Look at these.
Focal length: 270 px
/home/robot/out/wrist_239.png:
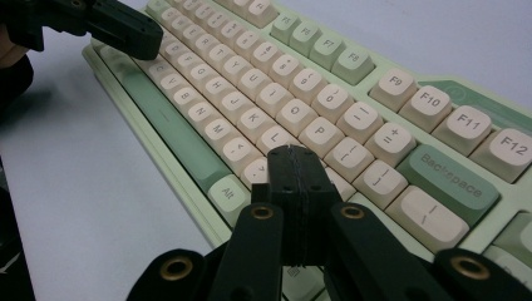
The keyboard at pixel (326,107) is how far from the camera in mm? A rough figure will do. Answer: 145
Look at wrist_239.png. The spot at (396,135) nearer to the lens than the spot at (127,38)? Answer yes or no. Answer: yes
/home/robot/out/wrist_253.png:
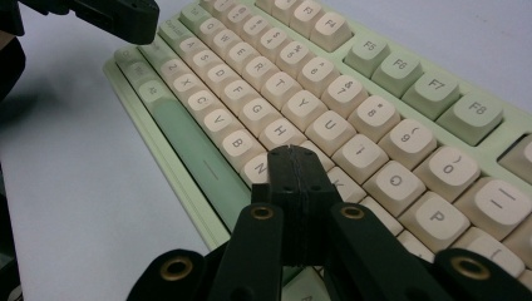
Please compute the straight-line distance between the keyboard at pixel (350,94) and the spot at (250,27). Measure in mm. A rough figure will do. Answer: 82
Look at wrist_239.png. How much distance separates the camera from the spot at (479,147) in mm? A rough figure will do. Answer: 121
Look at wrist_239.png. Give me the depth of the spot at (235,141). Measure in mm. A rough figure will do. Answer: 148
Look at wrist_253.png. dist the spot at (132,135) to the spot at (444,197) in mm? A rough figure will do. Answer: 183
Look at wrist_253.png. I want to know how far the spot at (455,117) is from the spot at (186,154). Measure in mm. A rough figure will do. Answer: 124
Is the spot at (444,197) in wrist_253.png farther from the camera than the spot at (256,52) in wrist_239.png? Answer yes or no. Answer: no
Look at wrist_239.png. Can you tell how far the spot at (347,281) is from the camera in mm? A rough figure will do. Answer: 61
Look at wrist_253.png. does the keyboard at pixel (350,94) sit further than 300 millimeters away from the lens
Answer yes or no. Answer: no
